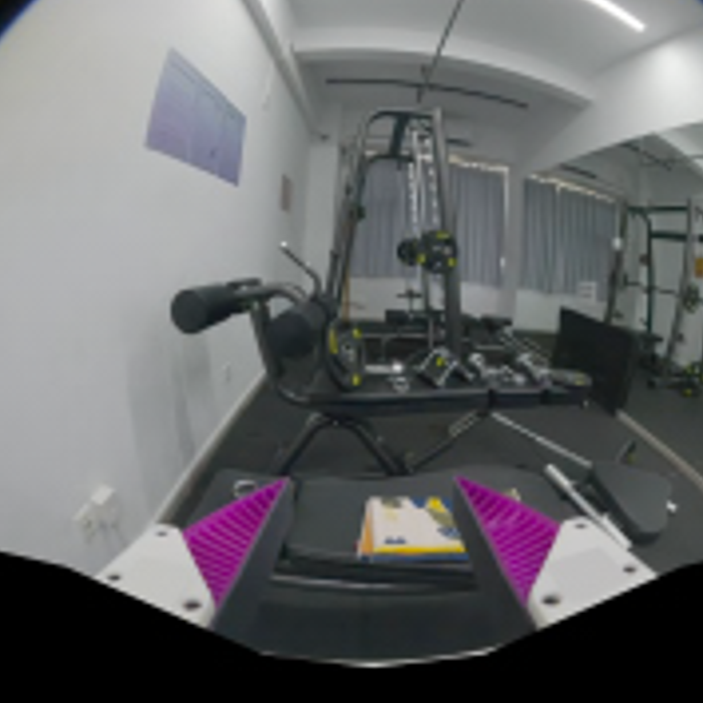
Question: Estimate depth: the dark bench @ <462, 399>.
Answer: approximately 1.23 m

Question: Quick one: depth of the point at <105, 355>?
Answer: approximately 0.90 m

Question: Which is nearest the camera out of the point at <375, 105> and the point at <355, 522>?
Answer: the point at <355, 522>

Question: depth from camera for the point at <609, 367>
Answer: approximately 2.34 m

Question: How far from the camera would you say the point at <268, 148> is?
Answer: approximately 2.29 m

